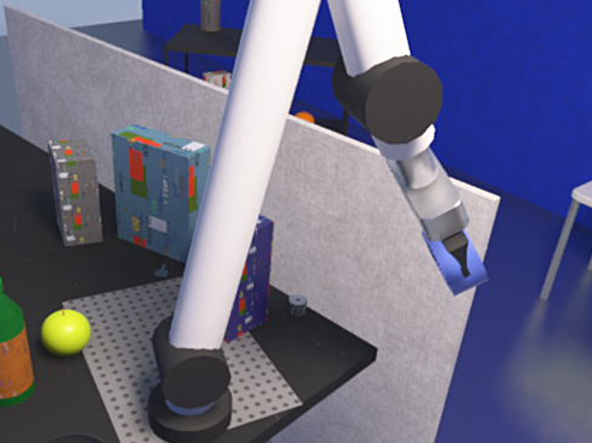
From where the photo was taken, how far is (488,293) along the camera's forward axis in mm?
2581

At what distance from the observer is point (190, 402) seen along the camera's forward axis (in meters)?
0.792

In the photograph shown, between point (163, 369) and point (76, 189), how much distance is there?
516mm

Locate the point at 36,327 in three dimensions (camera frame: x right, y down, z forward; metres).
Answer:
(-0.394, 0.161, 1.004)

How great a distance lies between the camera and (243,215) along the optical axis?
707mm

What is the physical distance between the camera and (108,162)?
194.0 centimetres

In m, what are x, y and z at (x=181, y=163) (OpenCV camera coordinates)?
(-0.188, -0.094, 1.107)

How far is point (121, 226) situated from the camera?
1.240 meters

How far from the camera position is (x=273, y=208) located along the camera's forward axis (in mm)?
1516

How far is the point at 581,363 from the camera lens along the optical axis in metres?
2.242

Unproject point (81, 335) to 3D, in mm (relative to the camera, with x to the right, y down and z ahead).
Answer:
(-303, 161, 930)

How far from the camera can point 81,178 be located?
1.166 m

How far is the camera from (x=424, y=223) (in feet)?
2.412
